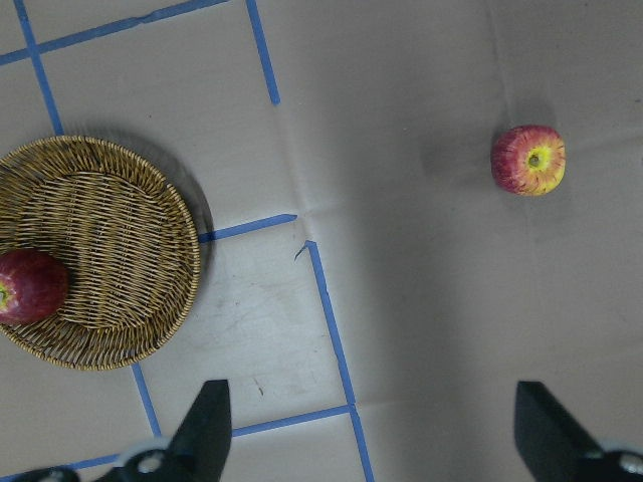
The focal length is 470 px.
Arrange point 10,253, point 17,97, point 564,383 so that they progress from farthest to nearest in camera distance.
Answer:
point 564,383
point 17,97
point 10,253

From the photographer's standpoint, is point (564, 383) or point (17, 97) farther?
point (564, 383)

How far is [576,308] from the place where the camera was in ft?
1.779

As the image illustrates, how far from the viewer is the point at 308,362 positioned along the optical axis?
54.0 cm

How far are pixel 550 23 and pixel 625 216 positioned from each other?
224mm

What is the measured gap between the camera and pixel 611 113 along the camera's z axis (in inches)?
19.47

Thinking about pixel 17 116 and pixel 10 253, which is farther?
pixel 17 116

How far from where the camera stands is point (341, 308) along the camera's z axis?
0.530m

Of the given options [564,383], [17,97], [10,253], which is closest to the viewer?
[10,253]

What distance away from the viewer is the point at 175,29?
1.546ft

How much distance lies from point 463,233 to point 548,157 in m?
0.124

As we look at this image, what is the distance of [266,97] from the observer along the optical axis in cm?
48.5

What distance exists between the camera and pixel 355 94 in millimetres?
488

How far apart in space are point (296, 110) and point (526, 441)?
1.368 ft

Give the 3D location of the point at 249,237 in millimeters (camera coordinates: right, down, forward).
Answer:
(-88, -4, 514)

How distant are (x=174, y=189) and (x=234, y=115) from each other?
0.323 feet

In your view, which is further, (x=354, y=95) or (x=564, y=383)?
(x=564, y=383)

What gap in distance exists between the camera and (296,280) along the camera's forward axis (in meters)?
0.523

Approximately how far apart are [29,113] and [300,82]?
286mm

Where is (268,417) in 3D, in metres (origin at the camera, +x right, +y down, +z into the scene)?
(-0.073, 0.207, 0.552)

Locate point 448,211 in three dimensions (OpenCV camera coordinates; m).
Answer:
(0.130, -0.033, 0.516)

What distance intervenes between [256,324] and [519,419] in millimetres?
422

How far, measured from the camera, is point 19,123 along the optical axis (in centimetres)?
49.0
